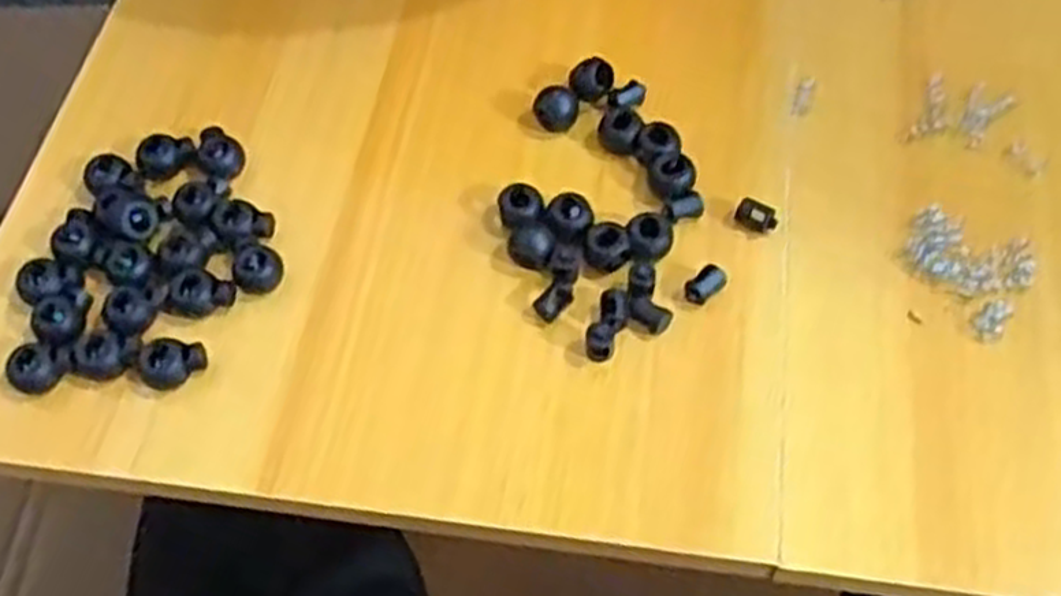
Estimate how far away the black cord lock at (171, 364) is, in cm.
35.2
